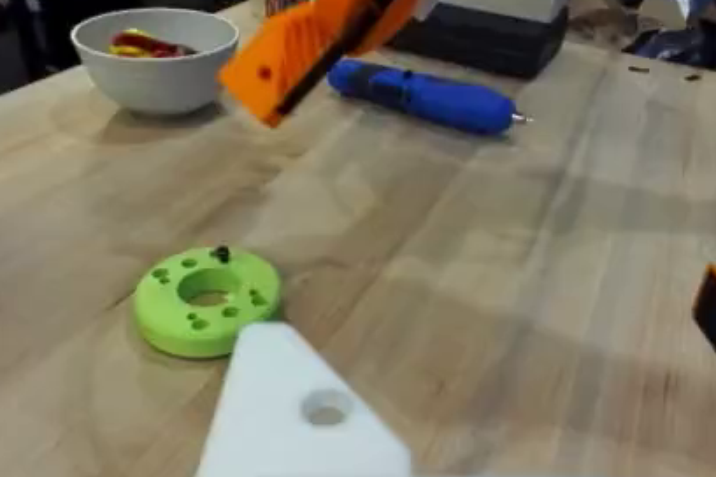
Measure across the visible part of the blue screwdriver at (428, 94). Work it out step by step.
Physical span ≈ 4.4 cm
Edge pixels: (423, 119), (432, 76)
Span in the image = sqrt((432 - 423)^2 + (119 - 76)^2) = 44 px
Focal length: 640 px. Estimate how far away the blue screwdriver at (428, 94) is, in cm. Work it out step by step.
Depth = focal length * physical span / span in the image = 640 * 4.4 / 44 = 64.0 cm
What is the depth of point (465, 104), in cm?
63.2
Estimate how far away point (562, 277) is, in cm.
47.1
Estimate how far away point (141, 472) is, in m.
0.313
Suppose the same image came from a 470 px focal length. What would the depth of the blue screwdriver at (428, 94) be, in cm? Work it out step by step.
Depth = focal length * physical span / span in the image = 470 * 4.4 / 44 = 47.0 cm
